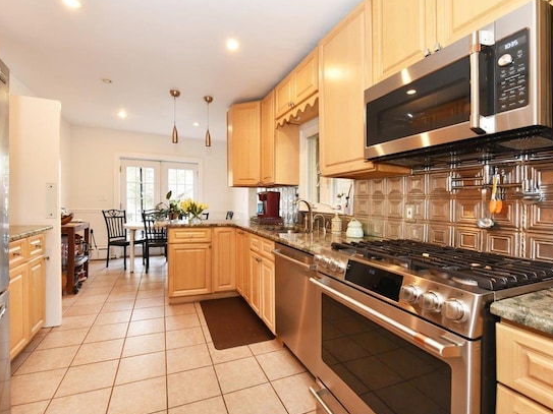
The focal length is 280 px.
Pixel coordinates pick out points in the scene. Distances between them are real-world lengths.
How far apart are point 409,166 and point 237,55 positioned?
1.88 m

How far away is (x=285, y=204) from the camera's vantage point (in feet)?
11.4

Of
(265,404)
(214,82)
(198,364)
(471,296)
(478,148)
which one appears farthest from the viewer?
(214,82)

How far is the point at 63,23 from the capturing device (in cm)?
214

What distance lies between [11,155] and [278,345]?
2746 millimetres

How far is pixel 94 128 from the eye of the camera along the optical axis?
5.29m

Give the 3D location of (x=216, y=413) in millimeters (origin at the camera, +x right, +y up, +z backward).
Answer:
(-324, -1113, -1507)

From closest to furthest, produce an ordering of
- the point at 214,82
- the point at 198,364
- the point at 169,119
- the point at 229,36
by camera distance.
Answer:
1. the point at 198,364
2. the point at 229,36
3. the point at 214,82
4. the point at 169,119

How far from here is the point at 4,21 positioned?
2110 millimetres

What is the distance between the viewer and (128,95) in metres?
3.66

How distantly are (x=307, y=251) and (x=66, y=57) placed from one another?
2.96 m

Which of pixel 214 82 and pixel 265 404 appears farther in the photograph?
pixel 214 82

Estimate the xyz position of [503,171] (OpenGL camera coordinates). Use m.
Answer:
(1.06, 0.17, -1.32)

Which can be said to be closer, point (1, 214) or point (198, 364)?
point (1, 214)

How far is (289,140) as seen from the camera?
10.3ft

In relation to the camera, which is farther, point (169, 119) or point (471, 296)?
point (169, 119)

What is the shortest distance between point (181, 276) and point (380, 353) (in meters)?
2.45

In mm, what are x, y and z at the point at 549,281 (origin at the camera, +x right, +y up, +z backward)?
(904, -246, -937)

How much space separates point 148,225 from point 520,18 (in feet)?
15.6

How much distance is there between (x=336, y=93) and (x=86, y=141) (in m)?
5.21

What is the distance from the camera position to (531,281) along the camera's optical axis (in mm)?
895

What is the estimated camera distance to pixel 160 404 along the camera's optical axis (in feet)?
5.13

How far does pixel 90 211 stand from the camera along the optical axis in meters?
5.29
